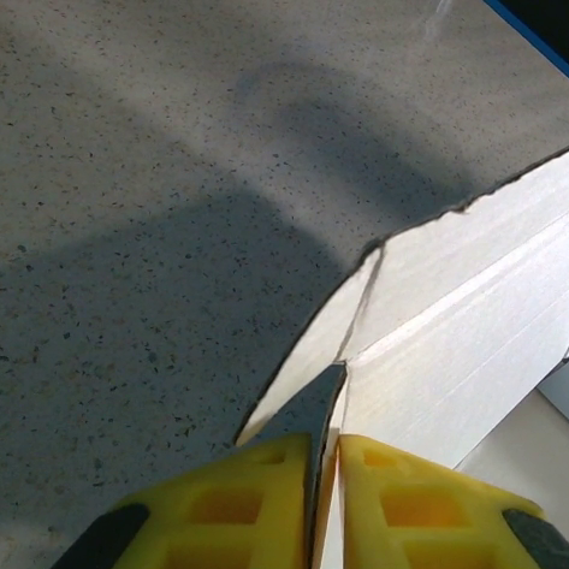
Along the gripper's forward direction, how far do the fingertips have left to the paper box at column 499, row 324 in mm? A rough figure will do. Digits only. 59
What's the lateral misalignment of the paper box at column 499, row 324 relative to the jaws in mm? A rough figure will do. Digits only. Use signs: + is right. 55
